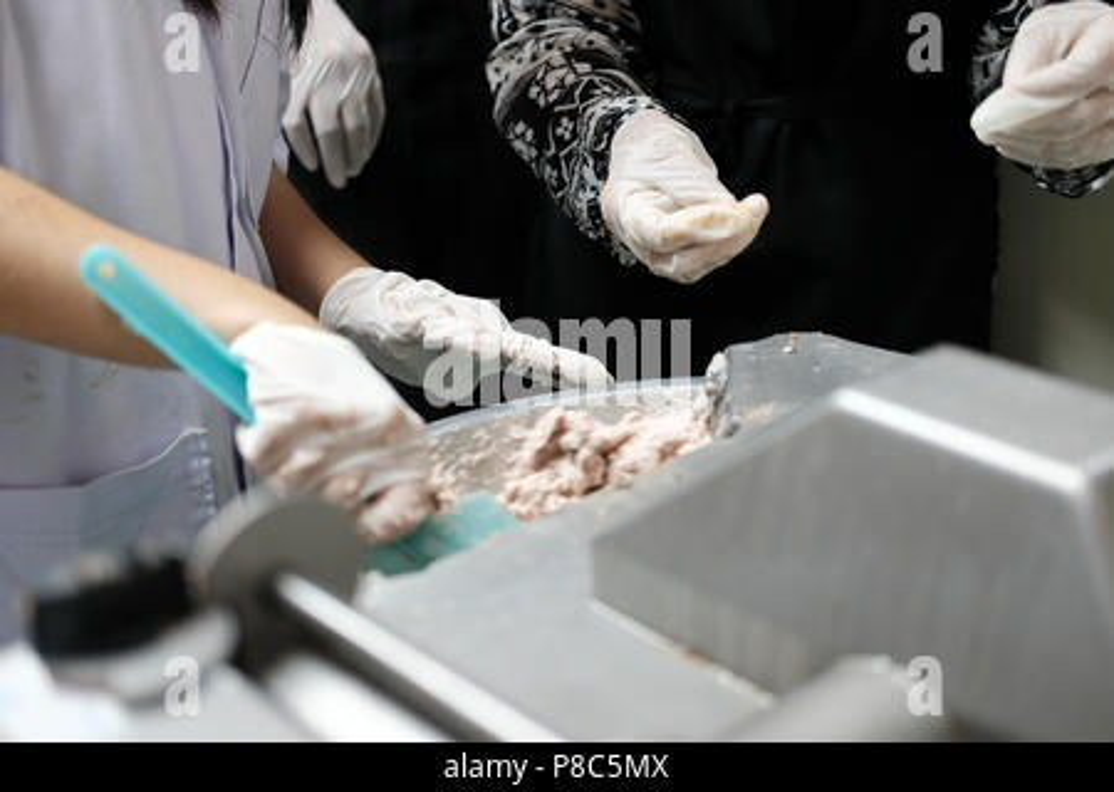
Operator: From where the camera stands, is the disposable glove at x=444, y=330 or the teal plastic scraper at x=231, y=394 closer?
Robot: teal plastic scraper
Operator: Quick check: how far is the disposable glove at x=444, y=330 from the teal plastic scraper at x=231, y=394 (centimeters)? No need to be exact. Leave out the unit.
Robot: 25
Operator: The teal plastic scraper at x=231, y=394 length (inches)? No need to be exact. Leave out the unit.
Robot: 10
